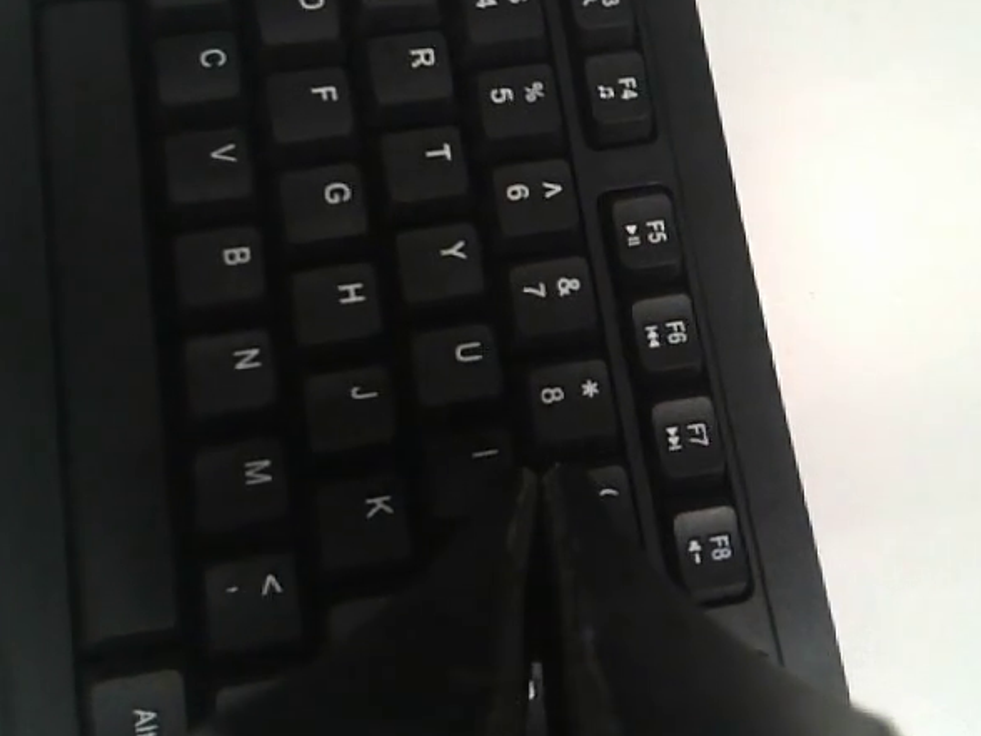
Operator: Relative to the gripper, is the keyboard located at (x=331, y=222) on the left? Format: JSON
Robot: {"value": true}
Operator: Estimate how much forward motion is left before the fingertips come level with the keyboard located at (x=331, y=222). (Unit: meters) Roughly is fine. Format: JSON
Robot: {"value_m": 0.04}
